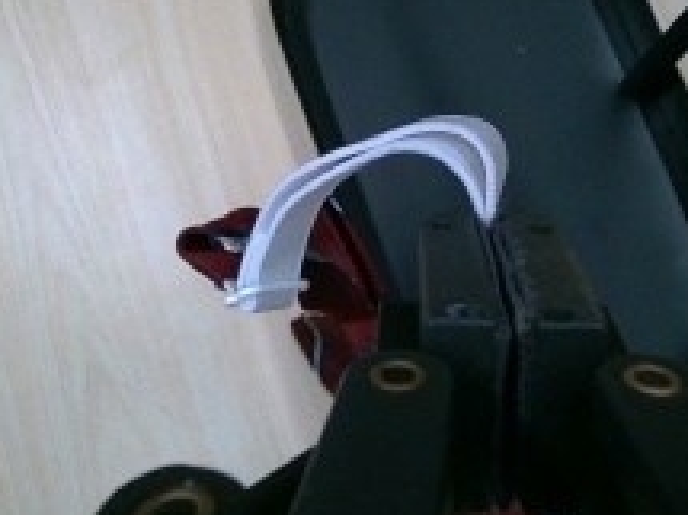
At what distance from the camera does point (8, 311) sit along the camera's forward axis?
1.068 feet

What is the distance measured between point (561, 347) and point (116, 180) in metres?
0.287

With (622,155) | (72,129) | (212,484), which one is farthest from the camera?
(72,129)

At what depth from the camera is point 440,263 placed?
89 millimetres

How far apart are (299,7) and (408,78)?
6.2 centimetres

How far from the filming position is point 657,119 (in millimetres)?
298

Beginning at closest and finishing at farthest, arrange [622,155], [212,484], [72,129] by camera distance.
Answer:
[212,484] < [622,155] < [72,129]

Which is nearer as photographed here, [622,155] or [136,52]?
[622,155]

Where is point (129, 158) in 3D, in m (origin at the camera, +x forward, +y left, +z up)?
(0.328, 0.097, 0.046)

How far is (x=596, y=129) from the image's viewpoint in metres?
0.304

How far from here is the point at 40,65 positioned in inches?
13.23

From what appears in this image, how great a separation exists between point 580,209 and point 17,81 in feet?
0.877

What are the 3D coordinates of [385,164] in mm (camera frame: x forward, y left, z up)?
(313, -19, 42)

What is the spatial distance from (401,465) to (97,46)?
32.3cm

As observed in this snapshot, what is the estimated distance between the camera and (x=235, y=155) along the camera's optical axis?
1.060ft

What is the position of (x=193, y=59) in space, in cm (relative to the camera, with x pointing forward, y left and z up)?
(33.0, 7.0, 9.4)

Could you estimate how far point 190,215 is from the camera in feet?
1.056

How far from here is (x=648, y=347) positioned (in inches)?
11.59

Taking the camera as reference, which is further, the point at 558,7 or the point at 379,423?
the point at 558,7

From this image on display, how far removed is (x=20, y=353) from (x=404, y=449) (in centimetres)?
30.1

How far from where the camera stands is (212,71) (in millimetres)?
328

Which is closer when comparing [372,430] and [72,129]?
[372,430]

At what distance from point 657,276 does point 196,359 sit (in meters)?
0.206
